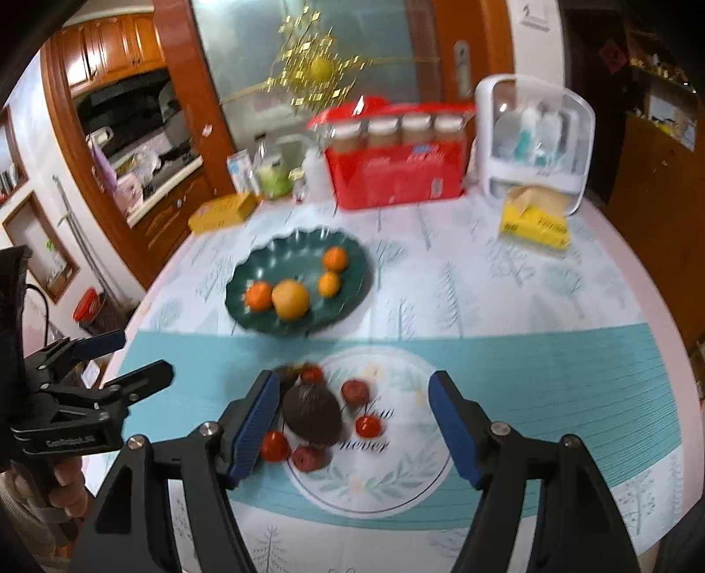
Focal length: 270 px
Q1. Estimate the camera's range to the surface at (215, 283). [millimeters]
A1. 483 millimeters

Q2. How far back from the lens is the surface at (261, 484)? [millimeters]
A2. 237 millimeters

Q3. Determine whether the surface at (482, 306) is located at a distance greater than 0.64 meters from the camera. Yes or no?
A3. No

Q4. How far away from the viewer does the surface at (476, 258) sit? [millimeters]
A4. 410 millimeters

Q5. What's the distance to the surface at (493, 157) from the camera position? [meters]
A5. 0.422 meters

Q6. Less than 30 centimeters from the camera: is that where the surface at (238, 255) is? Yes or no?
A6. No

